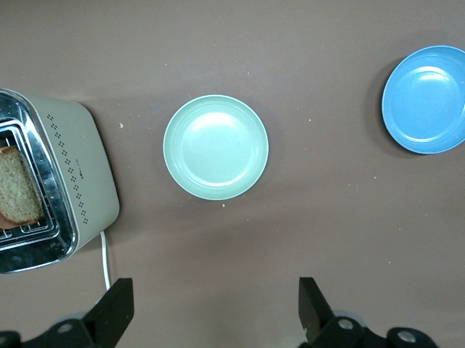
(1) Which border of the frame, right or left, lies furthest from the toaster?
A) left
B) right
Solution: B
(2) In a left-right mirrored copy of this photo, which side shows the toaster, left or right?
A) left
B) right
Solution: B
